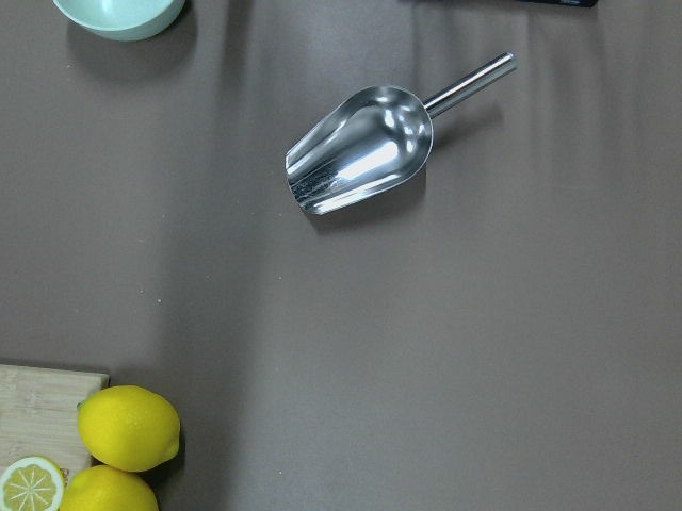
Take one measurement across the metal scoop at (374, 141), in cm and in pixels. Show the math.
Actual size: about 23.6 cm
Edge pixels: (294, 195), (507, 53)
Size in pixels = sqrt((507 - 294)^2 + (195 - 53)^2) = 256 px
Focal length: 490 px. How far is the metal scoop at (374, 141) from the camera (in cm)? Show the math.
Depth = focal length * actual size / size in pixels = 490 * 23.6 / 256 = 45.2 cm
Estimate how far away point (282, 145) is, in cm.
49.8
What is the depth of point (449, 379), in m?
0.468
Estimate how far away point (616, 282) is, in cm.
48.1
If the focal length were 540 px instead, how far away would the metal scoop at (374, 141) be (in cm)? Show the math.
Depth = focal length * actual size / size in pixels = 540 * 23.6 / 256 = 49.8 cm
